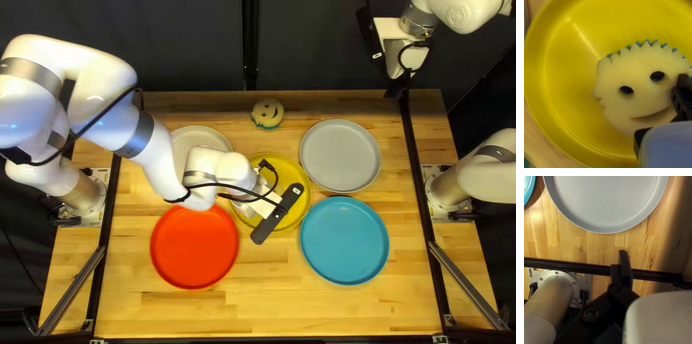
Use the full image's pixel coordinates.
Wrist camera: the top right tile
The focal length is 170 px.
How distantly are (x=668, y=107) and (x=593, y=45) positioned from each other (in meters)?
0.111

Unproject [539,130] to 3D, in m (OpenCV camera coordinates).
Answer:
(-0.105, 0.072, 0.264)

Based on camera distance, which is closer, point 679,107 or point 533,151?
point 679,107

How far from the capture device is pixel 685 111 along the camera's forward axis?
10.5 cm

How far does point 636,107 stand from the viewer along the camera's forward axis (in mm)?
169

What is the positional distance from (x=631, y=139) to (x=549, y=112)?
12.0 cm

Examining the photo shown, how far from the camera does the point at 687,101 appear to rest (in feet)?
0.382

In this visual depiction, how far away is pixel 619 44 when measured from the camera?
0.630ft

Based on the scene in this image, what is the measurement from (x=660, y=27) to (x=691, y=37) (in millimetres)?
34

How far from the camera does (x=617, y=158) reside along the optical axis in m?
0.237

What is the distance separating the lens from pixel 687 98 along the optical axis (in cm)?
12.2

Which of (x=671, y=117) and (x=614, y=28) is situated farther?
(x=614, y=28)

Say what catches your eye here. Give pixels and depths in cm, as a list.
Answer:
- round pale-yellow foam sponge [635, 93]: 16.2 cm

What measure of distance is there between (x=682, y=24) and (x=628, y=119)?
11.4 centimetres

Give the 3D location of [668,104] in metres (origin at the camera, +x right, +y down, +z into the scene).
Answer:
(0.060, 0.020, 0.159)

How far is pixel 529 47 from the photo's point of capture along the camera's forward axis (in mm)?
197

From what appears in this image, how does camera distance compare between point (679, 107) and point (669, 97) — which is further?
point (669, 97)

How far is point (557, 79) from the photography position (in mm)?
224
